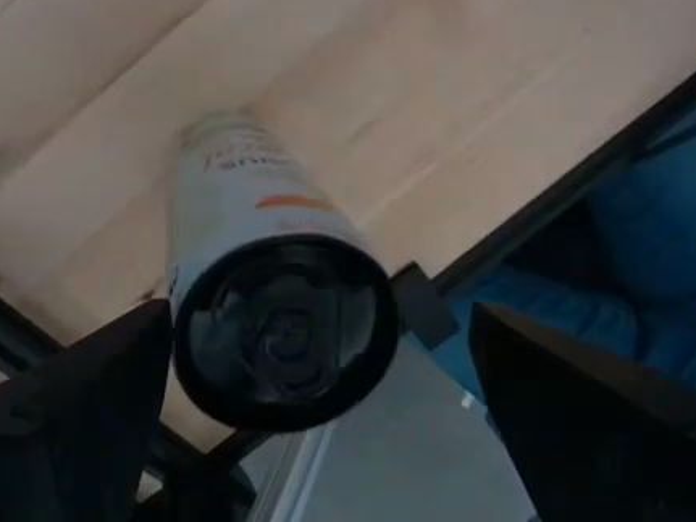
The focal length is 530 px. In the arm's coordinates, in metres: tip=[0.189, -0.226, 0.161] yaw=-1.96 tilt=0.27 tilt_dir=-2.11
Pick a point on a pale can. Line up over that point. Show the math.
Pale can: at (255, 248)
Going straight down, the gripper lands at: (311, 296)
Gap right in the picture ≈ -0.013 m
Gap up in the picture ≈ 0.013 m
Picture right, in the arm's axes = (cos(yaw), sin(yaw)) = (cos(-1.96), sin(-1.96)) = (-0.379, -0.925)
Picture up, in the arm's axes = (-sin(yaw), cos(yaw)) = (0.925, -0.379)
Move = gap right × picture right + gap up × picture up = -0.013 × (-0.379, -0.925) + 0.013 × (0.925, -0.379) = (0.017, 0.007) m
Target = tip + move = (0.189, -0.226) + (0.017, 0.007) = (0.206, -0.219) m
Length of the move = √(0.017² + 0.007²) = 0.018 m
Lined up before moving (within 0.02 m)? 0.018 < 0.02, so yes
